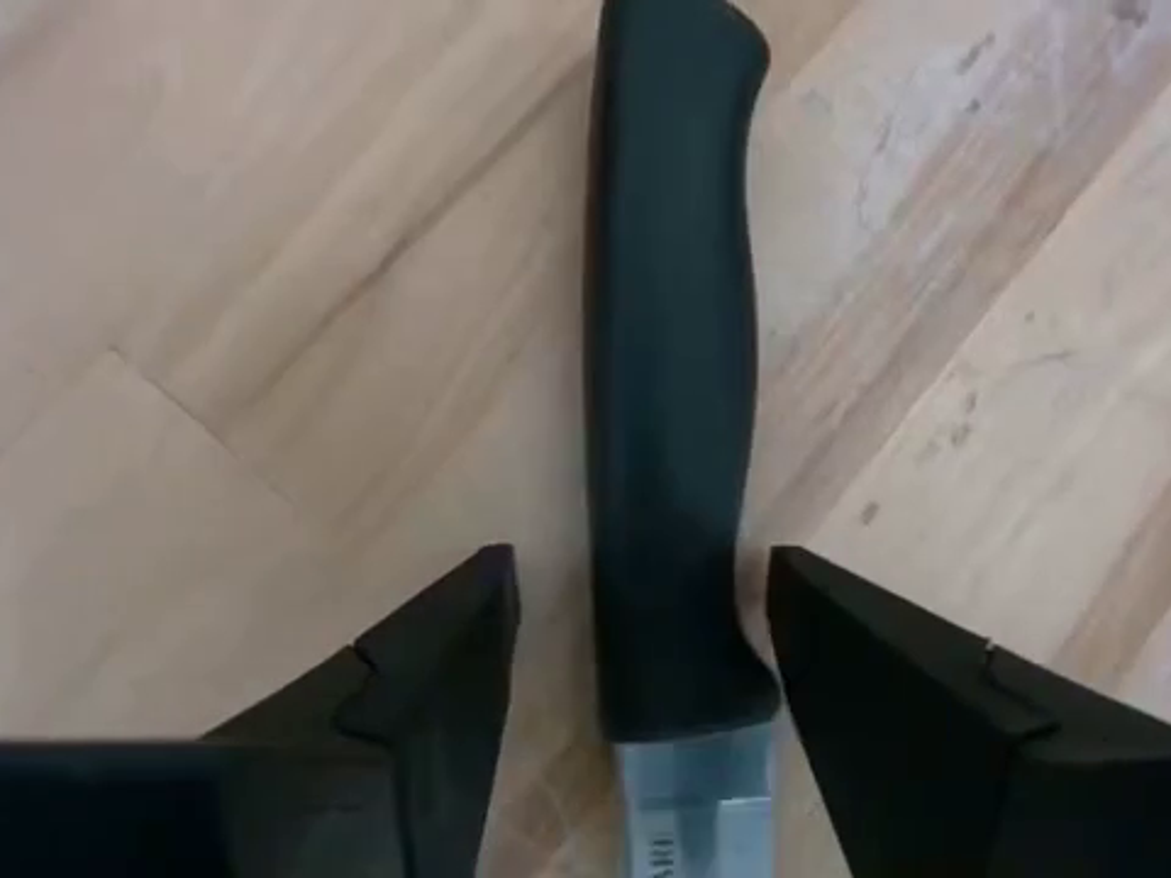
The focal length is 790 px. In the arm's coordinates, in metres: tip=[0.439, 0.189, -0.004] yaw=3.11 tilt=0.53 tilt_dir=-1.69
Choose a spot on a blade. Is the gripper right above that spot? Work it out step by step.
Blade: pixel (698, 818)
Where the gripper would land: (635, 577)
Offset right in the picture ≈ 0.006 m
Offset up in the picture ≈ -0.029 m
Picture right, in the arm's axes = (cos(yaw), sin(yaw)) = (cos(3.11), sin(3.11)) = (-1.000, 0.032)
Picture up, in the arm's axes = (-sin(yaw), cos(yaw)) = (-0.032, -1.000)
Move = offset right · picture right + offset up · picture up = 0.006 · (-1.000, 0.032) + (-0.029) · (-0.032, -1.000) = (-0.005, 0.029) m
New position = tip + move = (0.439, 0.189) + (-0.005, 0.029) = (0.434, 0.218) m
Distance to move = √((-0.005)² + 0.029²) = 0.029 m
Lined up (within 0.02 m)? 0.029 ≥ 0.02, so no
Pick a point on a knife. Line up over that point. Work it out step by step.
Knife: pixel (676, 367)
Where the gripper would land: (635, 577)
Offset right in the picture ≈ 0.002 m
Offset up in the picture ≈ 0.024 m
Picture right, in the arm's axes = (cos(yaw), sin(yaw)) = (cos(3.11), sin(3.11)) = (-1.000, 0.032)
Picture up, in the arm's axes = (-sin(yaw), cos(yaw)) = (-0.032, -1.000)
Move = offset right · picture right + offset up · picture up = 0.002 · (-1.000, 0.032) + 0.024 · (-0.032, -1.000) = (-0.003, -0.024) m
New position = tip + move = (0.439, 0.189) + (-0.003, -0.024) = (0.436, 0.165) m
Distance to move = √((-0.003)² + (-0.024)²) = 0.024 m
Lined up to begin with (within 0.02 m)? 0.024 ≥ 0.02, so no
